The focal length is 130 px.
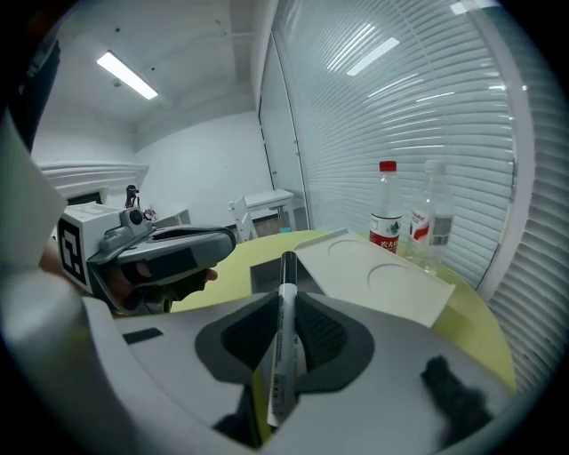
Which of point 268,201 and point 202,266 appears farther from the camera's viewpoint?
point 268,201

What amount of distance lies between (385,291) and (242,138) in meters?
3.427

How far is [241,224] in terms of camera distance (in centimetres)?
74.6

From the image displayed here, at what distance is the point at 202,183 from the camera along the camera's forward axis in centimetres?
270.0

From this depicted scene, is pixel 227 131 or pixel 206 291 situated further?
pixel 227 131

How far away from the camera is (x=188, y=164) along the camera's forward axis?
2502 mm

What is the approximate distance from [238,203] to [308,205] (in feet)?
1.970

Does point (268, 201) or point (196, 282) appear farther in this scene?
point (268, 201)

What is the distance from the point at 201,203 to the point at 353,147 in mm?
3253

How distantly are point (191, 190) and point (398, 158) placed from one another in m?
3.520

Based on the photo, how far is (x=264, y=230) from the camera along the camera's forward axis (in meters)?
2.789

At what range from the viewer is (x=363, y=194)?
51.2 centimetres

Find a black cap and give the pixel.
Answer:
[289,268]

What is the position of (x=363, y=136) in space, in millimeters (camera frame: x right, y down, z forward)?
(287, -336, 401)

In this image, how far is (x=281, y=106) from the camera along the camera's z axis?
1014 millimetres

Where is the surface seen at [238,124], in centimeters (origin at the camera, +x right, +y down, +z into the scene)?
(-107.0, -231.5, 251.9)

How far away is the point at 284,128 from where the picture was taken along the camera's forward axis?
3.672ft

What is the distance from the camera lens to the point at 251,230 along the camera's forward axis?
1003 millimetres
